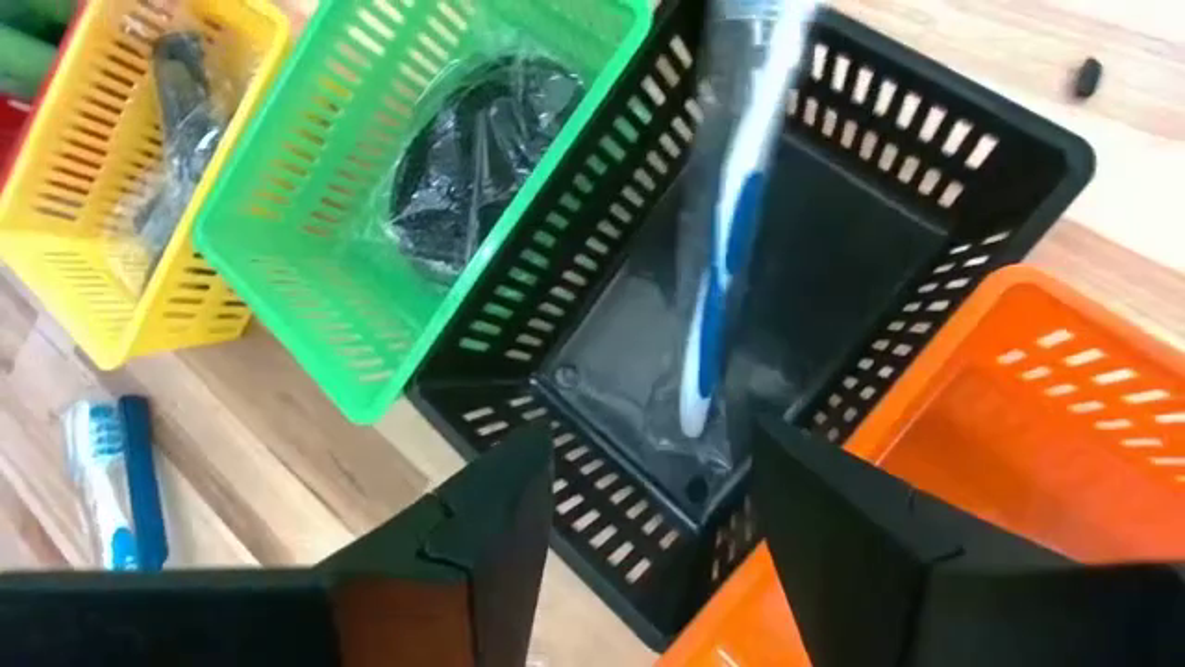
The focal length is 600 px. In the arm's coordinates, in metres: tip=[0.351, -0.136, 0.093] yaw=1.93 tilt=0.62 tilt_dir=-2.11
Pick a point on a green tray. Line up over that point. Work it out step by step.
Green tray: pixel (356, 312)
Going straight down, the gripper lands at: (757, 421)
Offset right in the image ≈ -0.146 m
Offset up in the image ≈ 0.040 m
Image right, in the arm's axes = (cos(yaw), sin(yaw)) = (cos(1.93), sin(1.93)) = (-0.352, 0.936)
Image up, in the arm's axes = (-sin(yaw), cos(yaw)) = (-0.936, -0.352)
Move = offset right · image right + offset up · image up = -0.146 · (-0.352, 0.936) + 0.040 · (-0.936, -0.352) = (0.014, -0.151) m
Goal = tip + move = (0.351, -0.136) + (0.014, -0.151) = (0.365, -0.287) m
Distance to move = √(0.014² + (-0.151)²) = 0.152 m
Lined up to begin with (within 0.02 m)? 0.152 ≥ 0.02, so no
